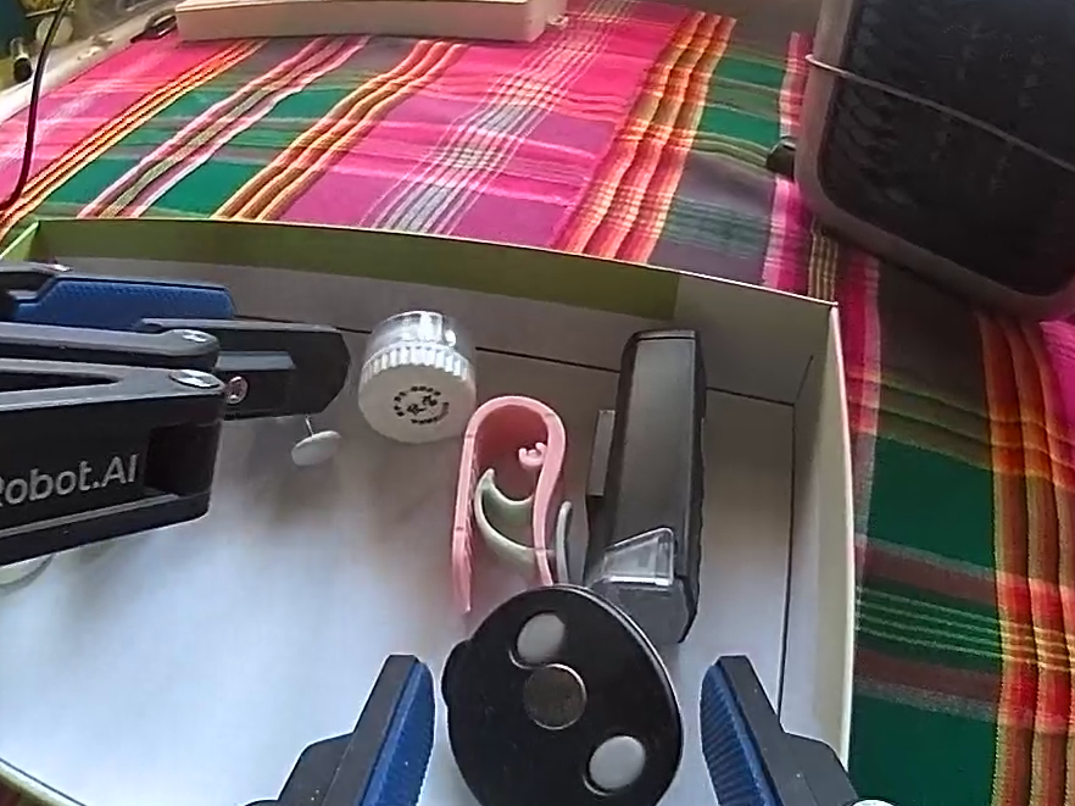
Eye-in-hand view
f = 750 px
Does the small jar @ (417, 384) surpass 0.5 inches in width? Yep.
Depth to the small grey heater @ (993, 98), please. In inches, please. Approximately 6.8 inches.
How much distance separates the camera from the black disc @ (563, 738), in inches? Approximately 4.6 inches.
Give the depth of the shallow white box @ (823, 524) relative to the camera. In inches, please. Approximately 5.6 inches.
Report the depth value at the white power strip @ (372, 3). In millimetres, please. Approximately 355 millimetres.
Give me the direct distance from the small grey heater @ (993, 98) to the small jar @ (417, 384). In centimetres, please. Approximately 18.4 centimetres.
